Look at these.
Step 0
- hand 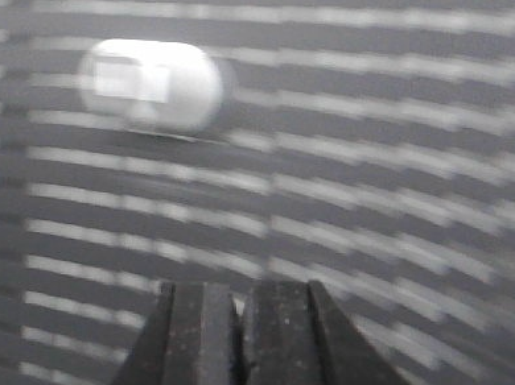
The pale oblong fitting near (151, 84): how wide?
Approx. 3.6 cm

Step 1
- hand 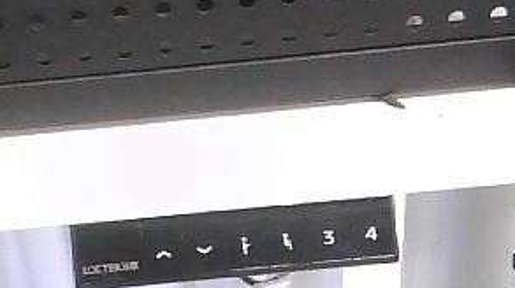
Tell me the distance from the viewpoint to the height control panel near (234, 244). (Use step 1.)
Approx. 34.6 cm

